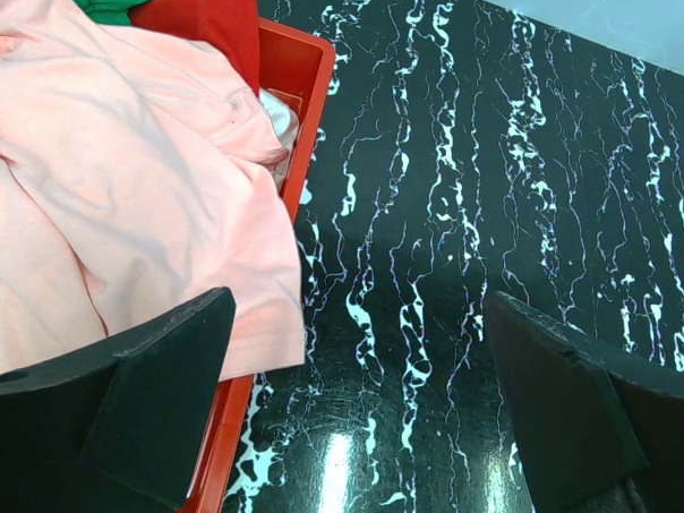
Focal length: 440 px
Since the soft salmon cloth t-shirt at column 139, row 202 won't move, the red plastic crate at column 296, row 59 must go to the left in the image to meet it.
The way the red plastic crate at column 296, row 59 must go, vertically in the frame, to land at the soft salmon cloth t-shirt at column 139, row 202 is down.
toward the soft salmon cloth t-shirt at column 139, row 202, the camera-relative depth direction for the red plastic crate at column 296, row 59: closer
